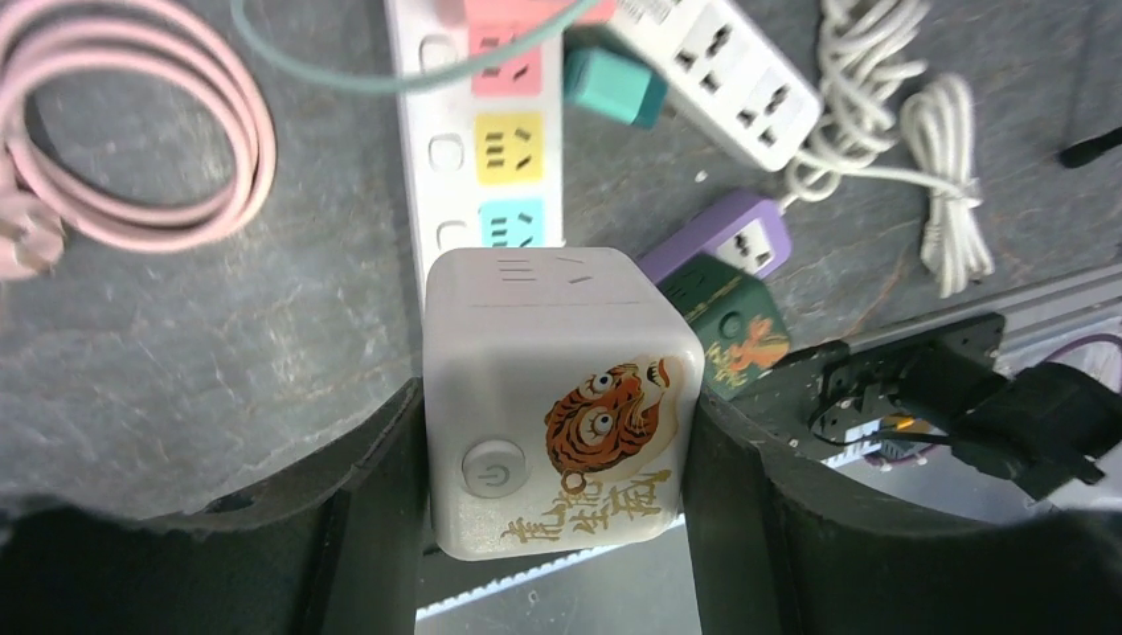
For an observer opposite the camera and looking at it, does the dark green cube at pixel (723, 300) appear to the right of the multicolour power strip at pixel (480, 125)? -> no
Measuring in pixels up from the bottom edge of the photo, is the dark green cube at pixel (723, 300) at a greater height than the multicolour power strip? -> no
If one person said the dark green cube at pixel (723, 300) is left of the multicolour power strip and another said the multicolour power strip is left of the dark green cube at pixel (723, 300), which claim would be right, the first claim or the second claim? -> the second claim
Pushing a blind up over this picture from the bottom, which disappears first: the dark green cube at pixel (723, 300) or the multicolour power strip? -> the dark green cube
